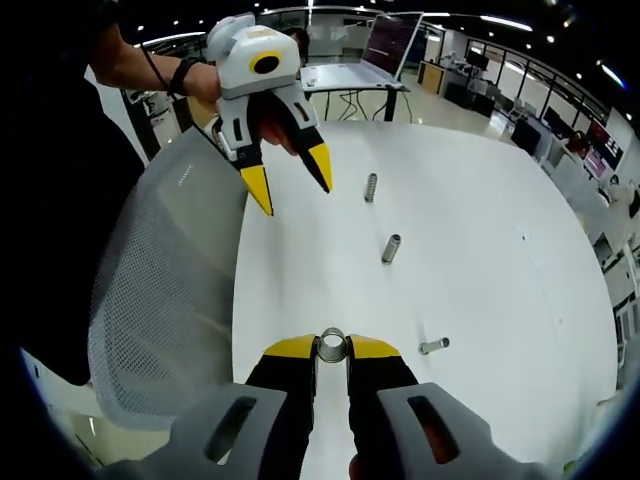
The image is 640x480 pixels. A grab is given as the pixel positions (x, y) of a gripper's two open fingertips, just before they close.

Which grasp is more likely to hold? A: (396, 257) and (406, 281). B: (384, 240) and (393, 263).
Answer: B

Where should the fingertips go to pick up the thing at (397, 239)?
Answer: [[382, 243], [397, 260]]

